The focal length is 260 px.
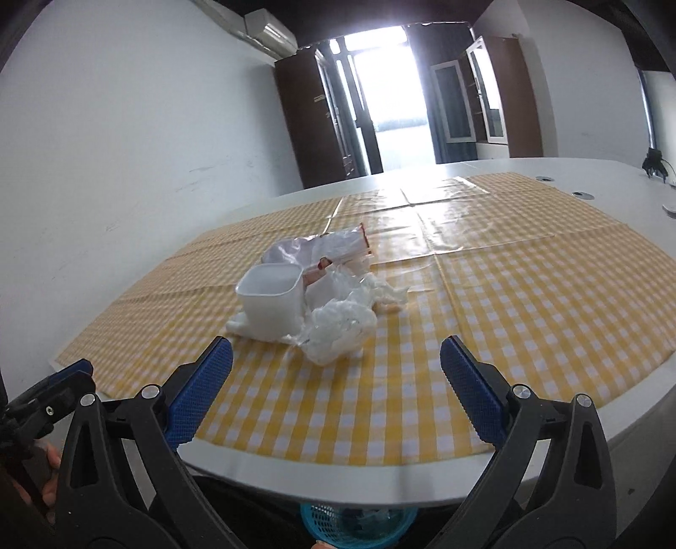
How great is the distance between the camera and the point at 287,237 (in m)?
0.574

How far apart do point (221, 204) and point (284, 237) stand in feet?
2.965

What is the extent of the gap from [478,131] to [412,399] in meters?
3.225

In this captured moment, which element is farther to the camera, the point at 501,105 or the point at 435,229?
the point at 501,105

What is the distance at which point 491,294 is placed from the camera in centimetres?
23.3

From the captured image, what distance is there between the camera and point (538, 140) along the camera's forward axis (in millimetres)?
1653

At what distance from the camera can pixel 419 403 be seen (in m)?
0.154

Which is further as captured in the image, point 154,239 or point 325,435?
point 154,239

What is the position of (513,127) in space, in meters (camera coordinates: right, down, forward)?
(1.602, -1.271, 1.688)

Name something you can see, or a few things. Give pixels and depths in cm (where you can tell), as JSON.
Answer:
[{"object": "blue bin", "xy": [357, 526]}, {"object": "bench", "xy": [338, 482], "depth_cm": 11.6}]

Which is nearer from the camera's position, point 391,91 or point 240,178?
point 240,178

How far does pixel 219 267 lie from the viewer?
1.699ft

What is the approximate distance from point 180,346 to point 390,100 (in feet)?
12.186

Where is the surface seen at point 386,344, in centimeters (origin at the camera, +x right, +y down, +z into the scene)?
(4.4, 6.7, 21.6)

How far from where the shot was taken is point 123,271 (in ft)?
2.227

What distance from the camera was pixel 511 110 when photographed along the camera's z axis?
161.6 cm

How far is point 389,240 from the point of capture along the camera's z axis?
42.1cm

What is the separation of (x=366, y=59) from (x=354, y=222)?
11.585 feet
